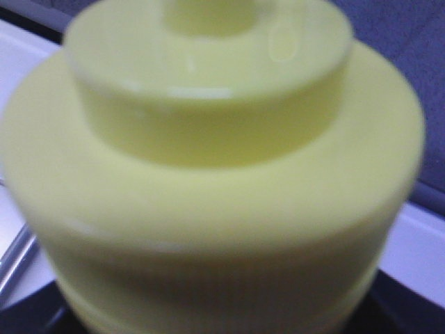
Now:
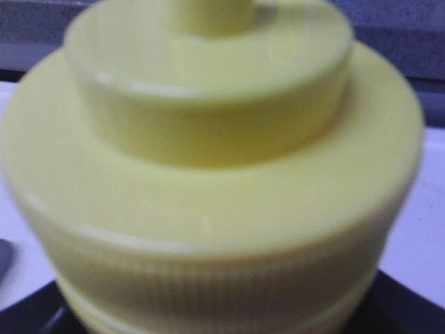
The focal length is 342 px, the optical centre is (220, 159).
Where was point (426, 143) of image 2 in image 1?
hidden
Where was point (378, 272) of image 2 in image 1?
on the gripper
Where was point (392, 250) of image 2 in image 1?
hidden
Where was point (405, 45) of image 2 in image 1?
hidden
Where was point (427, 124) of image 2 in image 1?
hidden
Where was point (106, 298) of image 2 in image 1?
moved
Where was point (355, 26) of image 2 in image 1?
hidden
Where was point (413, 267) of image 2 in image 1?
hidden
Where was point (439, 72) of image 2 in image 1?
hidden
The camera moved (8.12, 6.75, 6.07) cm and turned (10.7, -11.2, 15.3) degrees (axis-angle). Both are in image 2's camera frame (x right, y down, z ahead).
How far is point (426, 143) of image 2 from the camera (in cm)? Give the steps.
Same point in image 1: hidden, so can't triangulate
Depth by eye ≈ 28.8 cm
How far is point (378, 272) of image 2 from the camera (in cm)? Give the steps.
Same point in image 1: it moves with the camera, so can't triangulate
Depth by eye ≈ 7.3 cm
